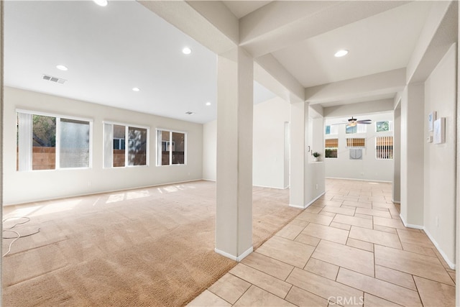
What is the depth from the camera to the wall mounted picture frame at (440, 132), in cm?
219.1
